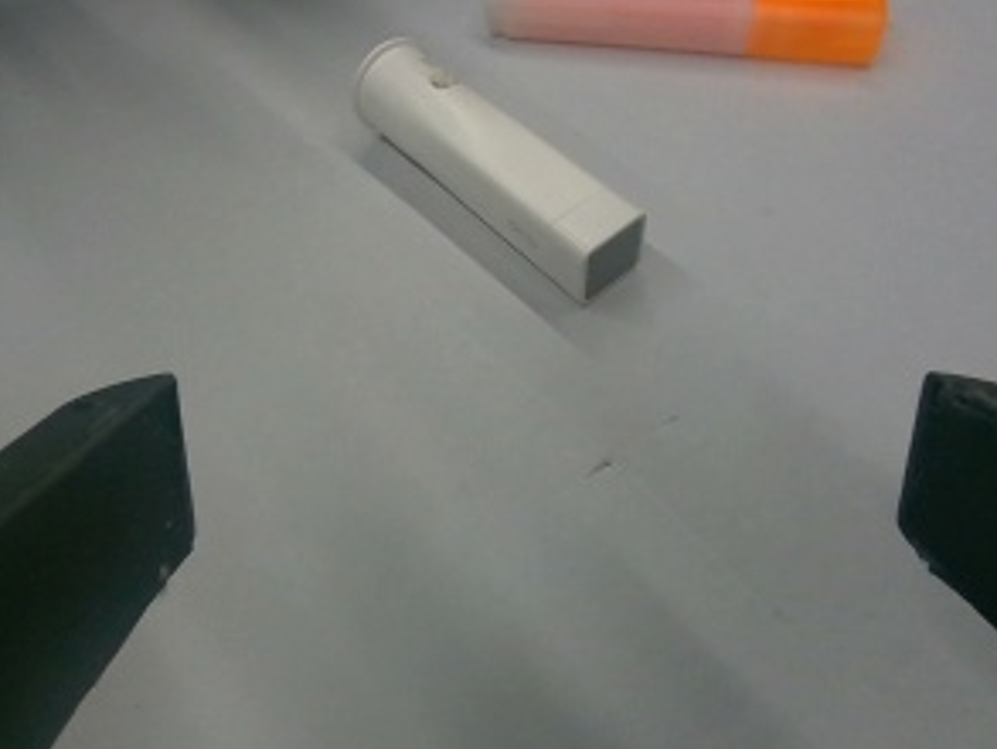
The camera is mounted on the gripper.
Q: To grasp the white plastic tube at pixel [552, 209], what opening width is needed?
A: Roughly 0.9 in.
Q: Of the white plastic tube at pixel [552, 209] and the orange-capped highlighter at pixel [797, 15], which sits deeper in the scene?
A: The orange-capped highlighter.
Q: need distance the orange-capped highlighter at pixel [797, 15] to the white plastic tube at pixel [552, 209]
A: Roughly 4.1 in.
